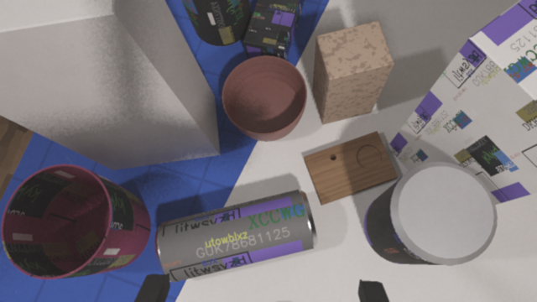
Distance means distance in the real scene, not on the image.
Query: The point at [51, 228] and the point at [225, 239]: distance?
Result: 0.16 metres
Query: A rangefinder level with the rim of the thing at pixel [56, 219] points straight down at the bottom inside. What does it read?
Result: 0.09 metres
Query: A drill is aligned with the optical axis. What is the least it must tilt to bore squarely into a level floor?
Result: 16 deg
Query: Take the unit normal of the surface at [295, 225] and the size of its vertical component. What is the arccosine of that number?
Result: 13 deg
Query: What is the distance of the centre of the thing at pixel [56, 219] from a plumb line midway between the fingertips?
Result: 0.17 metres
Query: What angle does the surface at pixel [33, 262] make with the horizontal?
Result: 89 deg
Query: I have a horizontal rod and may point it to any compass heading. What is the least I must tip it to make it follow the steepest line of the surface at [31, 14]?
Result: 0 deg
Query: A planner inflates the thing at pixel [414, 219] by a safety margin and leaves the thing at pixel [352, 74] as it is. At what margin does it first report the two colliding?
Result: 0.08 metres
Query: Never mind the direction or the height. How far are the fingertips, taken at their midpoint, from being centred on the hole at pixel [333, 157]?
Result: 0.11 metres
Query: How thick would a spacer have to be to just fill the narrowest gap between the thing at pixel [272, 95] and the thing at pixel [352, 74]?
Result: 0.01 metres
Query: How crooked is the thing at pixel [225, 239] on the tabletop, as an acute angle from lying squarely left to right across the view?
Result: 13 deg
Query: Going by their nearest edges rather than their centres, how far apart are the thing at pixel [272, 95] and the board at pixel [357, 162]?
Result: 0.03 metres
